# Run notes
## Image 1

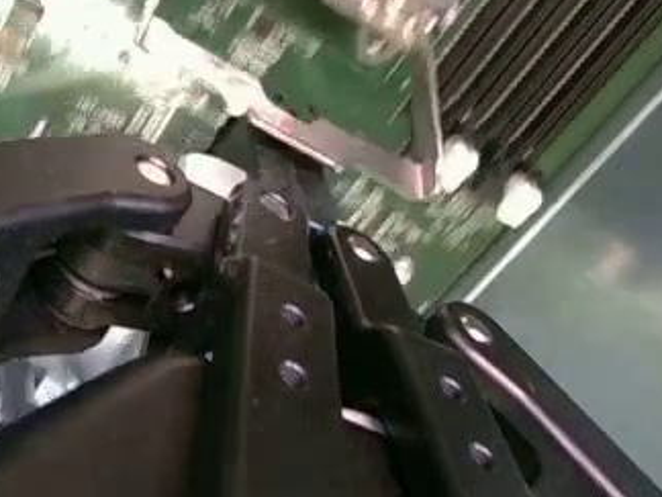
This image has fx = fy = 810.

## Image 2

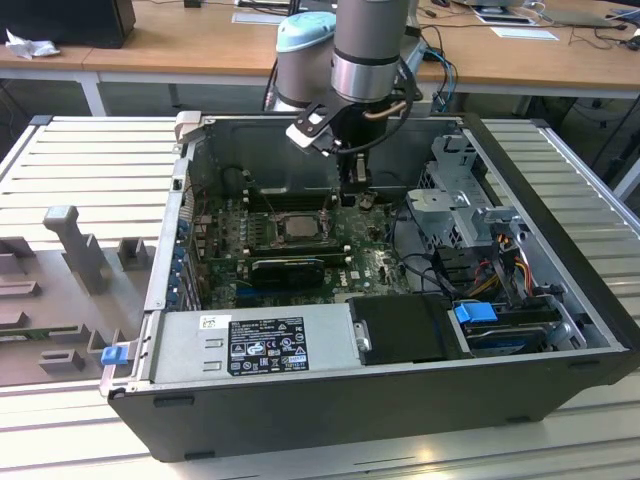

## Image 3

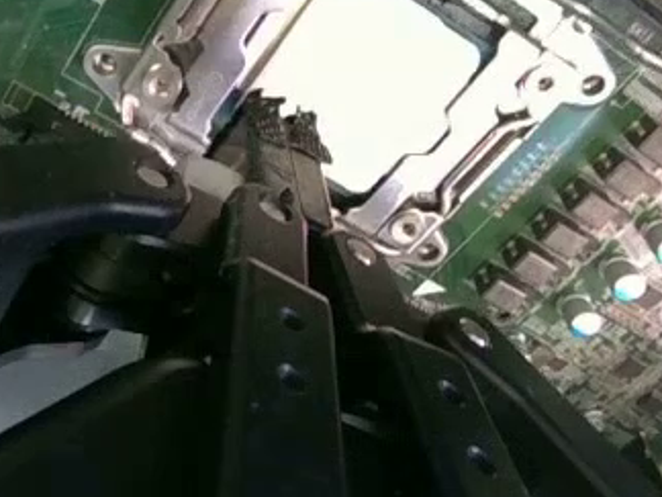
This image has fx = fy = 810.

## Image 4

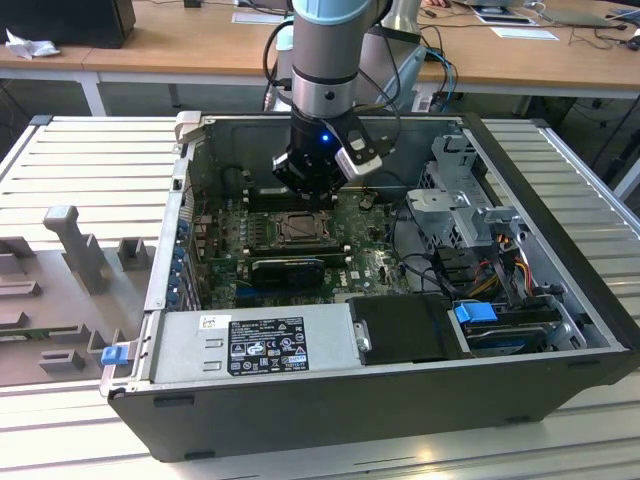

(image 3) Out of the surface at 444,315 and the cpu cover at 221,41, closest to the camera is the surface at 444,315.
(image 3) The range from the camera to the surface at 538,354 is 23 centimetres.
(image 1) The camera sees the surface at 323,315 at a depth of 10 centimetres.
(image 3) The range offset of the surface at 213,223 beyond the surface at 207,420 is 4 centimetres.
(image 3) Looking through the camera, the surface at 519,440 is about 11 centimetres away.
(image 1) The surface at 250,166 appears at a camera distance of 14 centimetres.
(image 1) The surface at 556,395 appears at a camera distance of 12 centimetres.
